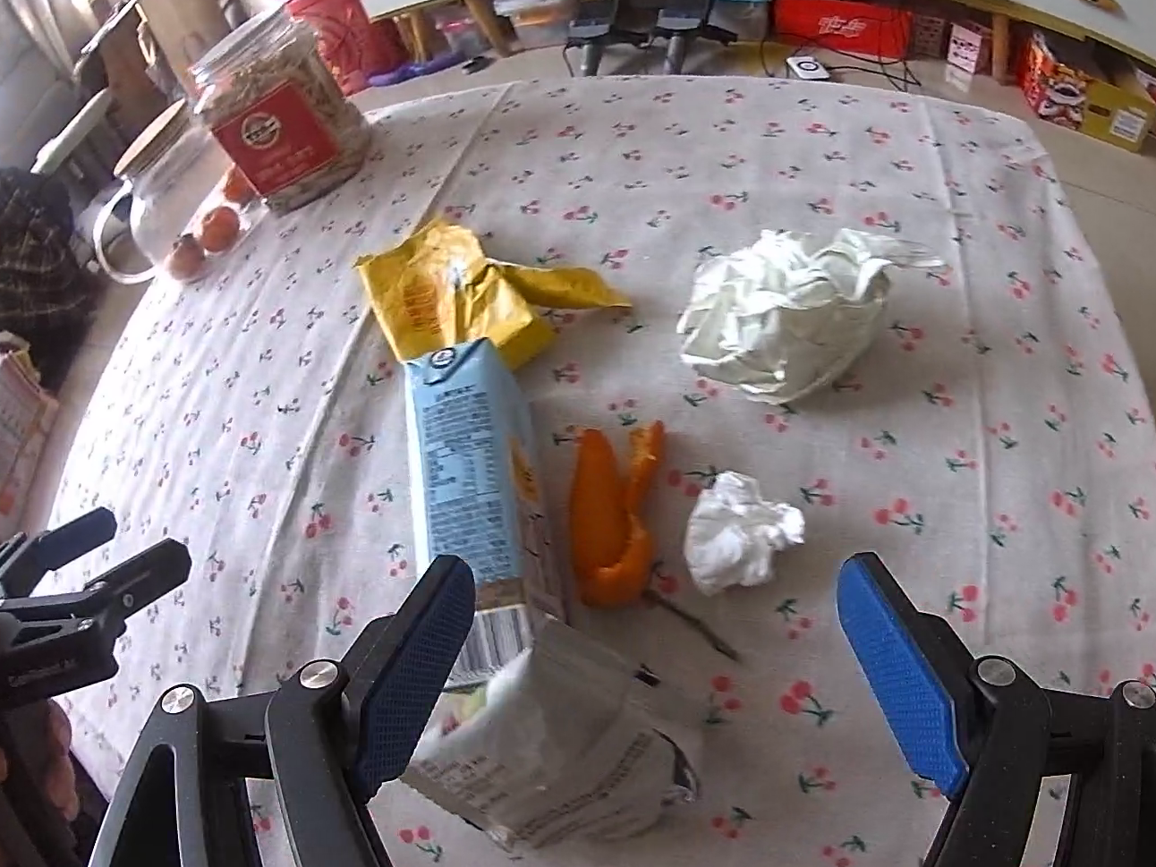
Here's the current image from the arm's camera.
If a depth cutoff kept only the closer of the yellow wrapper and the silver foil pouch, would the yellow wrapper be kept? no
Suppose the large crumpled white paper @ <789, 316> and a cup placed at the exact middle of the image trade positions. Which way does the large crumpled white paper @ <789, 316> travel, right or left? left
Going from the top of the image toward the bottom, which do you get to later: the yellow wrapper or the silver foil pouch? the silver foil pouch
